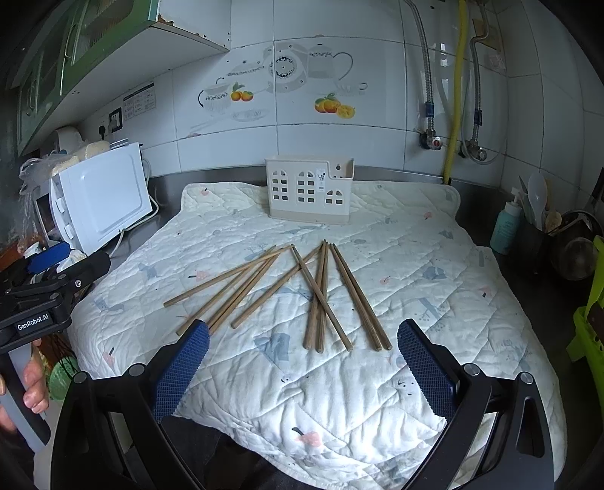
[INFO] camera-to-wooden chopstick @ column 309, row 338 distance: 25.3 cm.
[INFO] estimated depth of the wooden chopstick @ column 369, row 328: 25.8 cm.
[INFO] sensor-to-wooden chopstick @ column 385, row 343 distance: 23.6 cm.
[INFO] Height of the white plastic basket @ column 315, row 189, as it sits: 13.6 cm.
